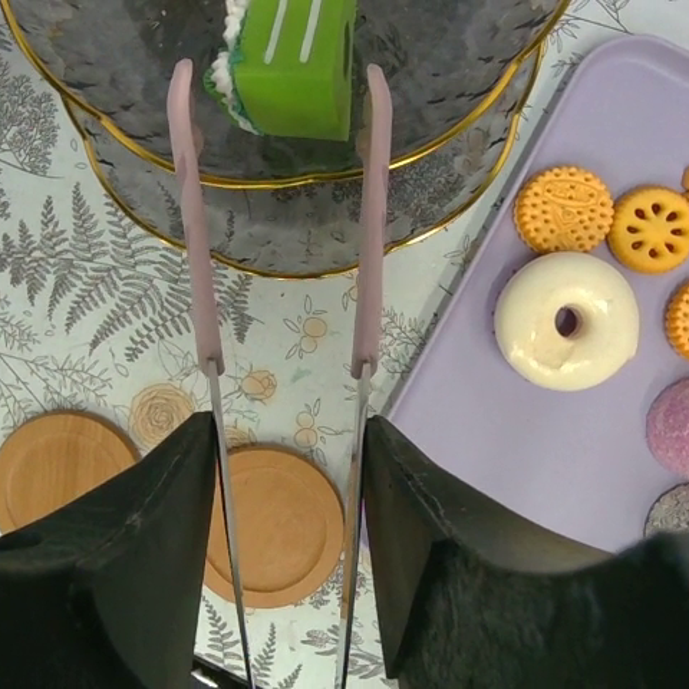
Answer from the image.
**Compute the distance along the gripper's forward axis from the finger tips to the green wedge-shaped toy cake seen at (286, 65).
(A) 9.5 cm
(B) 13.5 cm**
(A)

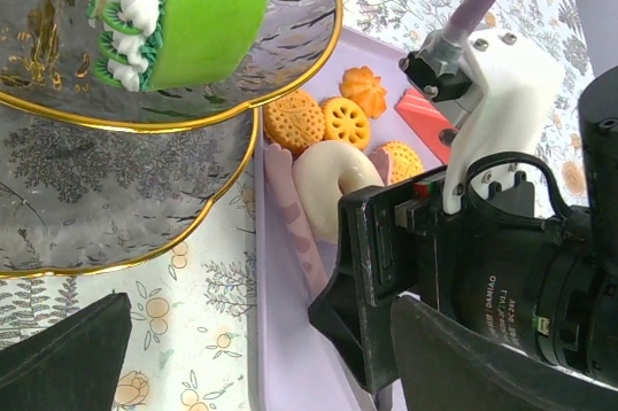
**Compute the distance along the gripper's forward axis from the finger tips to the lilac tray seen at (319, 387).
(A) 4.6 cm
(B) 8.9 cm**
(A)

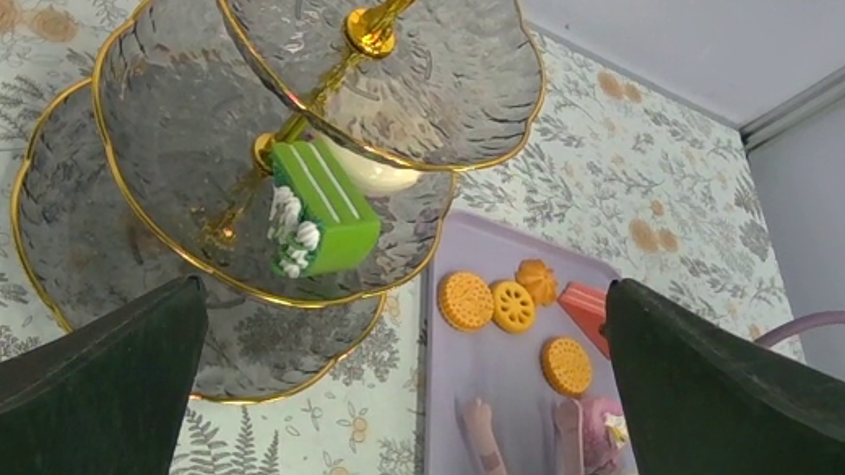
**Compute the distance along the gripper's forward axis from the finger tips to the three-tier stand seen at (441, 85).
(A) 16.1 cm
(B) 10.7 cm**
(A)

